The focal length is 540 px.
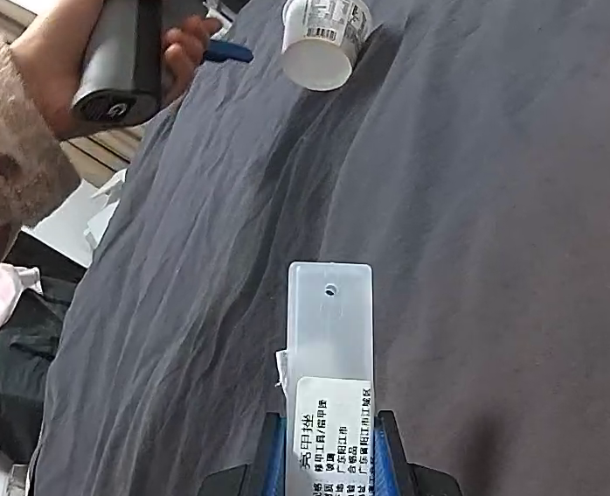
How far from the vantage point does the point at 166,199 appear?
22.74 inches

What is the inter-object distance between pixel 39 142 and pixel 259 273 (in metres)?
0.125

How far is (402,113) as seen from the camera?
0.237 meters

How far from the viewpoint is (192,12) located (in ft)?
0.909

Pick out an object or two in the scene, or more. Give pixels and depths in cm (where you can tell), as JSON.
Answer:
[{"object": "cup", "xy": [325, 37], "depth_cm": 34.2}, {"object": "clear flat plastic case", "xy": [329, 417]}]

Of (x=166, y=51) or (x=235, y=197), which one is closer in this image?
(x=166, y=51)

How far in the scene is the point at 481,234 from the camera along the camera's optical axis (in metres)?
0.153

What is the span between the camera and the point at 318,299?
0.392 feet

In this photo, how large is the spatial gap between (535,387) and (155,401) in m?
0.235

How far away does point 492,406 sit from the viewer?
0.118 m

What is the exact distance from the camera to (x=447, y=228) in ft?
0.551

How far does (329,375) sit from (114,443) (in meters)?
0.257

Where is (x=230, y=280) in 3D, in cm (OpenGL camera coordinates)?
(-4.1, -1.8, -29.7)

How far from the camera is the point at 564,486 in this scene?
3.64 inches

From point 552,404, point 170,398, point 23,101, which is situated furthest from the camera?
point 170,398

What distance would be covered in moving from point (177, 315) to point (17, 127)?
16.7 centimetres

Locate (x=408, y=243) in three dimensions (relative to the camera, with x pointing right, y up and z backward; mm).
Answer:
(35, 2, -181)

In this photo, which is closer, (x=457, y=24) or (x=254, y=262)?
(x=457, y=24)
